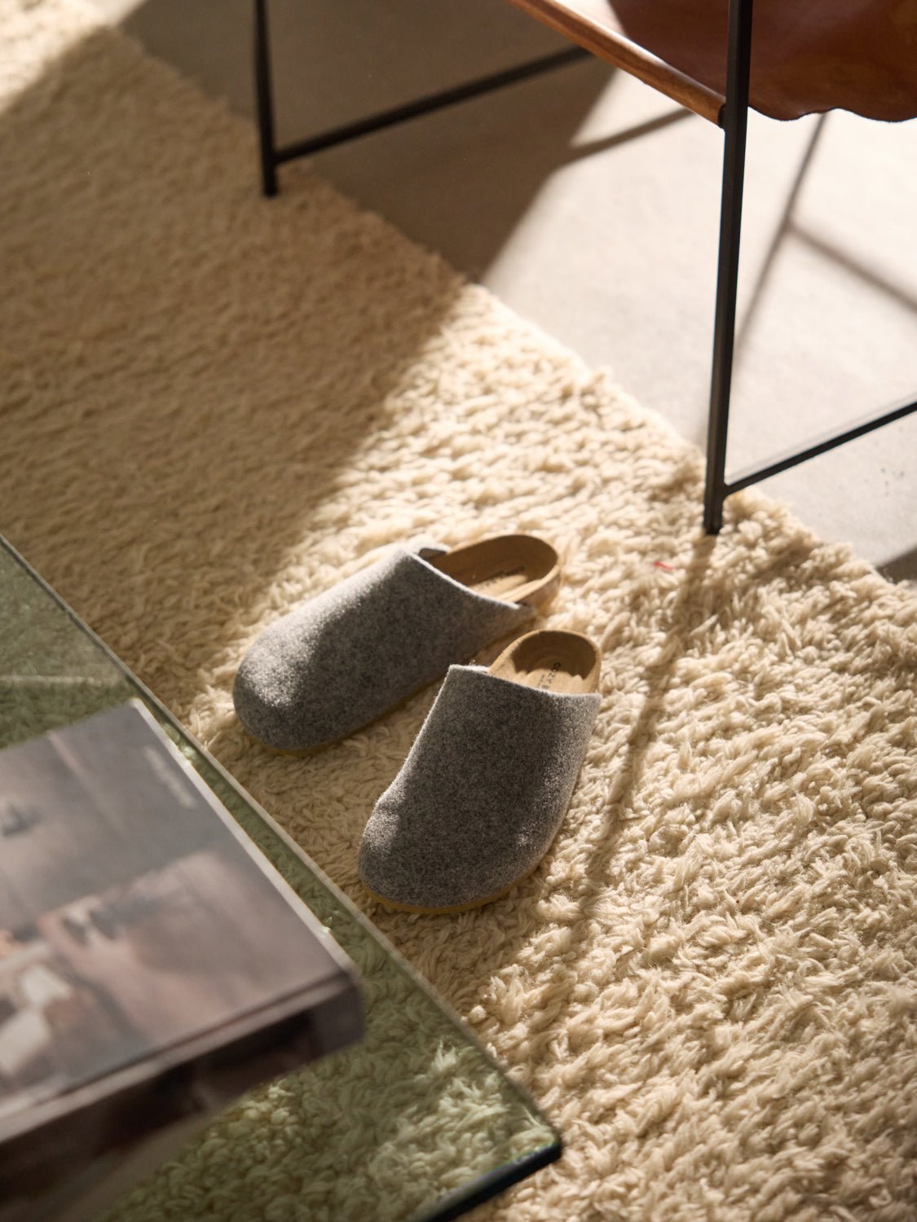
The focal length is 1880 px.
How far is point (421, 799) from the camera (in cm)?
125.2
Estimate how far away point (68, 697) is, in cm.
114.8
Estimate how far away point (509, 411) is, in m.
1.603
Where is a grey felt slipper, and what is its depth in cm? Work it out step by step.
Location: (386, 637)
Edge pixels: (240, 715), (553, 549)
Span in pixels = √((553 - 240)² + (715 - 549)²) = 354 px
Physical span ≈ 25.5 cm
Depth = focal length × physical span / span in pixels = 1880 × 25.5 / 354 = 135.4 cm
